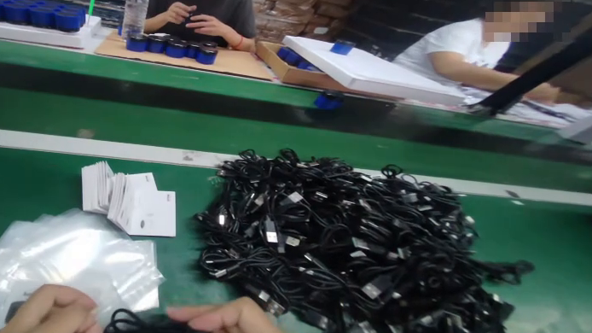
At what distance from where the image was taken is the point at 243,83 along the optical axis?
2.333 ft

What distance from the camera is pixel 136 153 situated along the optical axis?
13.69 inches

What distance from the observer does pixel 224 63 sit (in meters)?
0.768

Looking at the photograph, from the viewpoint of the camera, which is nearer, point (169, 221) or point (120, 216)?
point (120, 216)

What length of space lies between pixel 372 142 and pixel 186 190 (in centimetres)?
48.9

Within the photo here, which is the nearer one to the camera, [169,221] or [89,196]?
[89,196]

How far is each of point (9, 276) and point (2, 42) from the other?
2.259 ft

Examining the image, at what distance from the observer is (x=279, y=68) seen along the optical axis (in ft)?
2.694

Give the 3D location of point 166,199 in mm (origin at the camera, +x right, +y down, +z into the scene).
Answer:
(-154, 61, 318)

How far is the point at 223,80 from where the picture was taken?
0.676 m

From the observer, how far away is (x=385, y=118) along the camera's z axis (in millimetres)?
1014

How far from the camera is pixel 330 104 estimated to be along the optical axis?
2.605 feet

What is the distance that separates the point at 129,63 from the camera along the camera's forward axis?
1.731ft

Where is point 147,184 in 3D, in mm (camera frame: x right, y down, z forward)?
(-186, 39, 322)

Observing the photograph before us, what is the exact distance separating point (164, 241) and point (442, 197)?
1.191 feet

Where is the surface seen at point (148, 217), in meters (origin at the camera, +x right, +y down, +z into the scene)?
(-0.163, 0.085, 0.292)

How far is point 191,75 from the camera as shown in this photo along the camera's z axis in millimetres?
623

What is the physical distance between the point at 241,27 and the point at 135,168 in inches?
34.74

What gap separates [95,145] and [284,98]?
552mm

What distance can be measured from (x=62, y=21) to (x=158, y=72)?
11.88 inches
